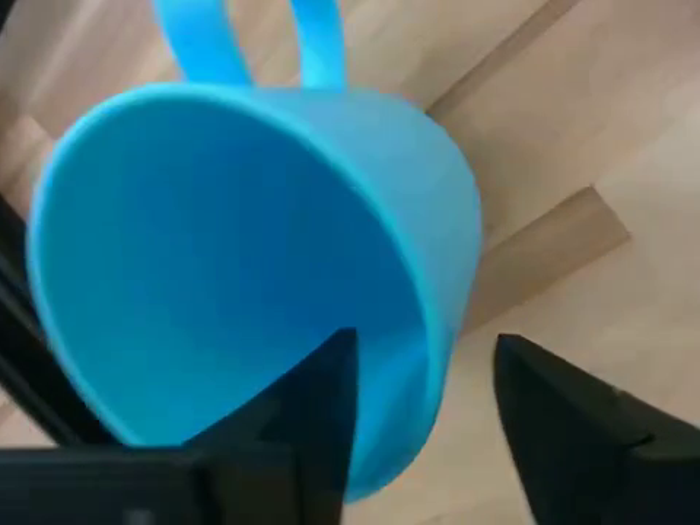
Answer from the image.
If I'm looking through this camera, how far away is the spot at pixel (493, 22)? (in mm) Roughly is fine.

Somewhere near 137 mm.

How far from the camera would you say the spot at pixel (506, 32) is? (in mm) Roughly is fine.

137 mm or so.

Quick one: depth of the spot at pixel (28, 80)? (in mm) Roughly is fine.

Its depth is about 209 mm.

Which is at less depth: the spot at pixel (600, 129) or the spot at pixel (295, 234)?

The spot at pixel (600, 129) sits closer.

